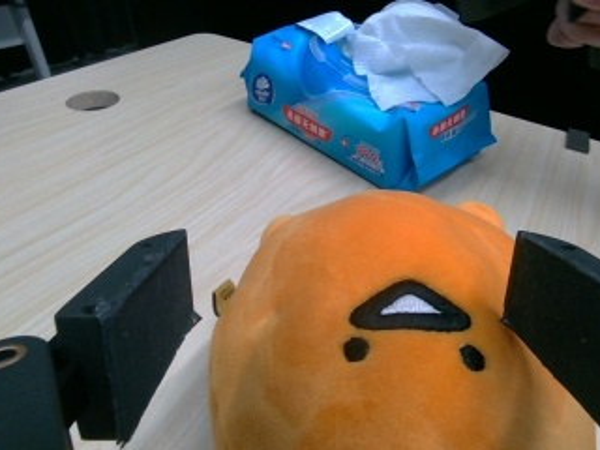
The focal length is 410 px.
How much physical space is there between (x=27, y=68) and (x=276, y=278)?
243.1cm

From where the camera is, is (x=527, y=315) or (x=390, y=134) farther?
(x=390, y=134)

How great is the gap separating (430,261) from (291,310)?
0.035 meters

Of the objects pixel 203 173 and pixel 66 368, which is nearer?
pixel 66 368

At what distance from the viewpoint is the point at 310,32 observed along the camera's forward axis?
0.363 m

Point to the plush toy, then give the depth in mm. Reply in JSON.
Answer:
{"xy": [394, 329], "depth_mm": 86}

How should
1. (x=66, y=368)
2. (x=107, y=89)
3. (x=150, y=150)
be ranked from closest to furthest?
(x=66, y=368) → (x=150, y=150) → (x=107, y=89)

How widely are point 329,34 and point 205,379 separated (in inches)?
11.67

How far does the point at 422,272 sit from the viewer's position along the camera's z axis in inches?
3.74

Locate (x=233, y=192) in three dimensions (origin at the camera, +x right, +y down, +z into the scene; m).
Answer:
(-0.049, -0.025, 0.307)

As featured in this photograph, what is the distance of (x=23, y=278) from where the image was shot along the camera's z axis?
0.776 ft

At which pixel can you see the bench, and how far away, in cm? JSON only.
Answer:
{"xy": [57, 188], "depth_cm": 30.2}

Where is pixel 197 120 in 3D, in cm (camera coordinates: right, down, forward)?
(-9.6, -9.9, 38.9)

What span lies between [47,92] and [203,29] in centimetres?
94.8

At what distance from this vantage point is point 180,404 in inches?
7.29

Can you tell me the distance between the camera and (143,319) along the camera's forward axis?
7.6 cm

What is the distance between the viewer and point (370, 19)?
335 millimetres

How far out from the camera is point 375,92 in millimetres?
312

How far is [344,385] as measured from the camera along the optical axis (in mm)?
79
